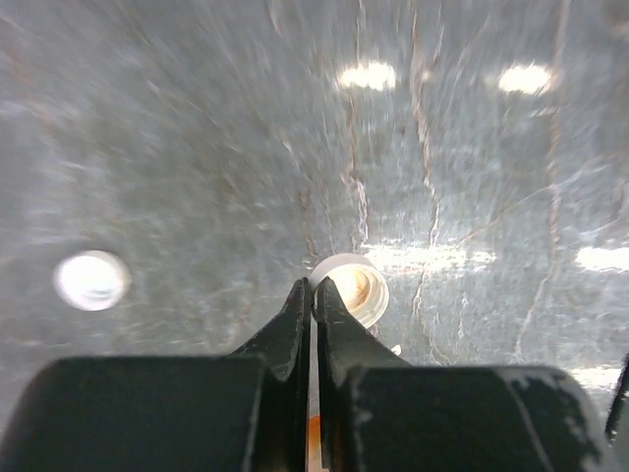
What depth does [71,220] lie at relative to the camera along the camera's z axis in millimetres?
209

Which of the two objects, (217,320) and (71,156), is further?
(217,320)

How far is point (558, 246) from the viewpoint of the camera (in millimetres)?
220

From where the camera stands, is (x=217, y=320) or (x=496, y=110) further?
(x=217, y=320)

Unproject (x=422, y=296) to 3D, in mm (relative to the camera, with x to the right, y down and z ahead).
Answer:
(60, 35, 228)

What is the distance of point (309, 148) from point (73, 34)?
12.4cm

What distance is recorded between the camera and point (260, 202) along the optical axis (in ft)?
0.68

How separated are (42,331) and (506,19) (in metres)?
0.31

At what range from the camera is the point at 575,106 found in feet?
0.65

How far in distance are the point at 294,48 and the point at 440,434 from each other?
187mm

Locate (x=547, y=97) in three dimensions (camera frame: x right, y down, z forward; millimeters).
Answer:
(117, -72, 195)

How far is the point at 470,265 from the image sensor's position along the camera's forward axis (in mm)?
223

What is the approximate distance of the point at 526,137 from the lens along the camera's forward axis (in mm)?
201

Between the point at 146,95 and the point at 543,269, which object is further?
the point at 543,269

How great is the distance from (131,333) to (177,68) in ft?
0.51

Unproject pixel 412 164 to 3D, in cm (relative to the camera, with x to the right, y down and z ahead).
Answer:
(4.9, -3.9, 20.4)

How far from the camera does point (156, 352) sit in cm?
23.5

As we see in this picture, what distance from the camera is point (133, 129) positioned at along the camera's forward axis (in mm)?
195

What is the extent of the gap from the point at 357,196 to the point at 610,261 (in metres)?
0.16

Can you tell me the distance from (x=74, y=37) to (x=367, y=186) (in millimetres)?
160

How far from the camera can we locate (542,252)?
8.70 inches

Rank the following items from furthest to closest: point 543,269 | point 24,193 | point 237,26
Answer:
point 543,269 → point 24,193 → point 237,26

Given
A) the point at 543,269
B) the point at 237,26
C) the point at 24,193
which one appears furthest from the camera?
the point at 543,269
